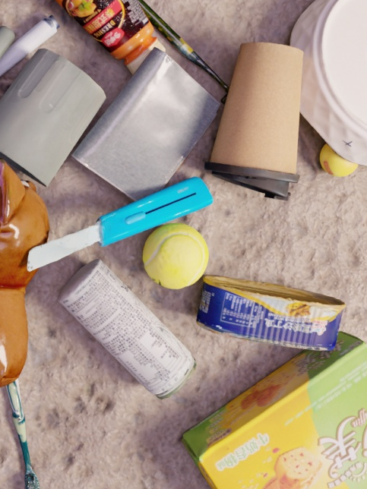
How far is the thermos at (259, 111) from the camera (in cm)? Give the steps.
Opposite edges: (289, 45), (247, 188)
Physical size parallel to the image plane ≈ 14.5 cm
Apparent size = √((289 − 247)² + (188 − 45)²) = 149 px
Focal length ≈ 700 px
Distance from the camera = focal length × physical size / apparent size = 700 × 14.5 / 149 = 68.1 cm
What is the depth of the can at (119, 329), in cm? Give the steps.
Opposite edges: (73, 275), (181, 386)
Physical size parallel to the image plane ≈ 15.3 cm
Apparent size = √((181 − 73)² + (386 − 275)²) = 155 px
Distance from the camera = focal length × physical size / apparent size = 700 × 15.3 / 155 = 69.1 cm
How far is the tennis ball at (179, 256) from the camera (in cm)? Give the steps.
Opposite edges: (175, 222), (175, 289)
Physical size parallel to the image plane ≈ 6.6 cm
Apparent size = 289 − 222 = 67 px
Distance from the camera = focal length × physical size / apparent size = 700 × 6.6 / 67 = 69.0 cm
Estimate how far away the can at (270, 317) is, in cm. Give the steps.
Opposite edges: (199, 300), (340, 327)
Physical size parallel to the image plane ≈ 14.5 cm
Apparent size = √((340 − 199)² + (327 − 300)²) = 144 px
Distance from the camera = focal length × physical size / apparent size = 700 × 14.5 / 144 = 70.5 cm
